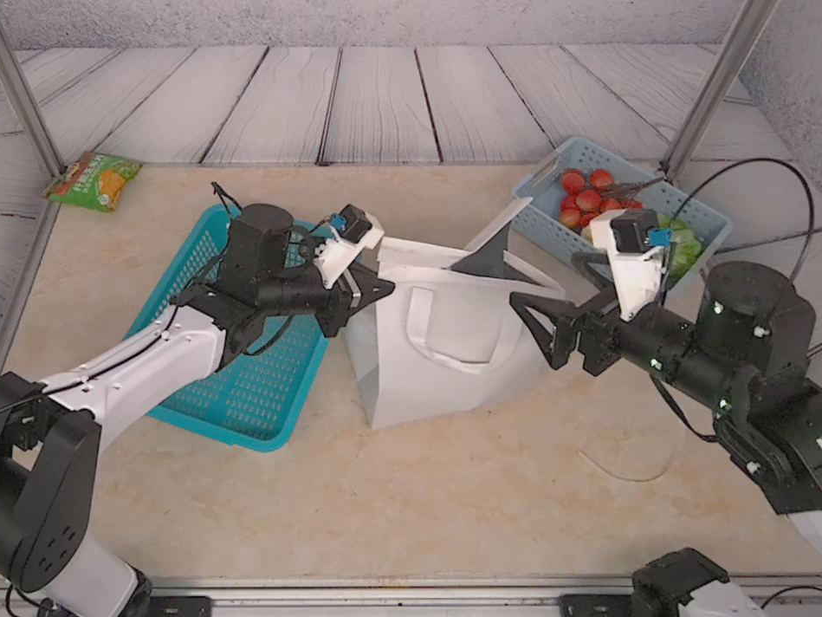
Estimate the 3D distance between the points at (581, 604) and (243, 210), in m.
0.602
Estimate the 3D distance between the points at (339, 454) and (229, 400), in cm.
17.6
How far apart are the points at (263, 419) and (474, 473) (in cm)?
29.5
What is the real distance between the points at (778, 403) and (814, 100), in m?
0.632
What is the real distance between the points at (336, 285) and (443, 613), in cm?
40.6
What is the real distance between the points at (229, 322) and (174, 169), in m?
0.681
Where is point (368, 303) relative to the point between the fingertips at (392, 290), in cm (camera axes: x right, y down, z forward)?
-3.1, 1.4, -1.7
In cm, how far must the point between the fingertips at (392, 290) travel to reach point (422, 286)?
3.9
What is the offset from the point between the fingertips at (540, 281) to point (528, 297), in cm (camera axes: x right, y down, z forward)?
-2.7, 1.0, -4.9
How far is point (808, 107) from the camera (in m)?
0.931
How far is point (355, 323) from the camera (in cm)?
92.3
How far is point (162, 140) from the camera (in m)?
1.240
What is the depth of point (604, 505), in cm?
84.2
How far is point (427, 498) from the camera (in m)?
0.850
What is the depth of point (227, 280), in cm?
68.9
